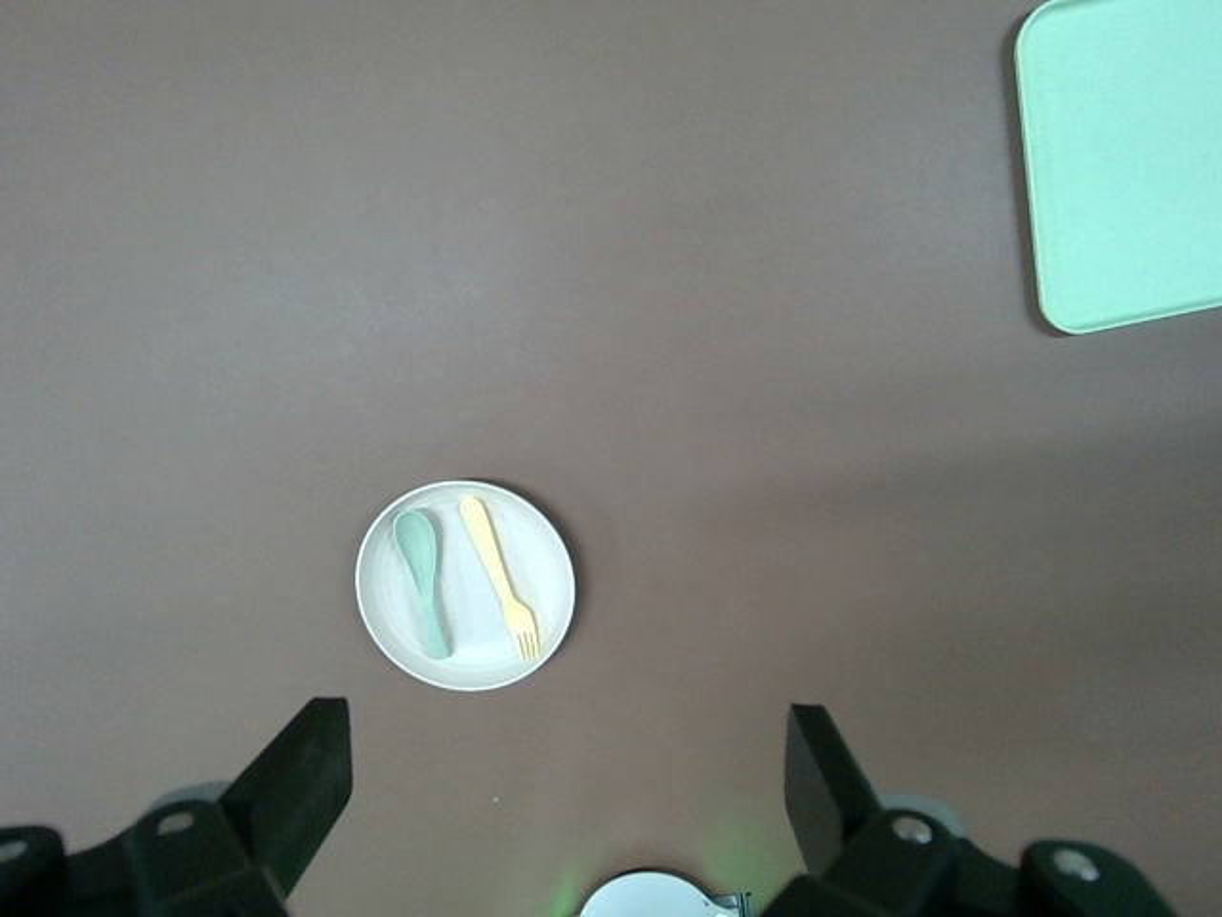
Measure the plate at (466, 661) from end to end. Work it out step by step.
True size ~ 19.9 cm
Endpoints: (356, 585), (573, 585)
Apparent size = 573 - 356 = 217 px
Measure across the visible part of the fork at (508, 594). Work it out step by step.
True size ~ 16.4 cm
Endpoints: (468, 495), (535, 658)
Apparent size = sqrt((535 - 468)**2 + (658 - 495)**2) = 176 px
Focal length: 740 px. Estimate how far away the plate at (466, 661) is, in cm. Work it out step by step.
Depth = focal length * true size / apparent size = 740 * 19.9 / 217 = 67.9 cm
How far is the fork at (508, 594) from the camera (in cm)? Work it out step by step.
Depth = focal length * true size / apparent size = 740 * 16.4 / 176 = 69.0 cm
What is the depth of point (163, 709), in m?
0.718
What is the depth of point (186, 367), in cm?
65.9
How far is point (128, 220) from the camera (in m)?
0.637
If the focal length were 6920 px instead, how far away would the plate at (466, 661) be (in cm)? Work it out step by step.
Depth = focal length * true size / apparent size = 6920 * 19.9 / 217 = 634.6 cm
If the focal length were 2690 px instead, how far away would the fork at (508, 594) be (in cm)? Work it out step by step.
Depth = focal length * true size / apparent size = 2690 * 16.4 / 176 = 250.7 cm
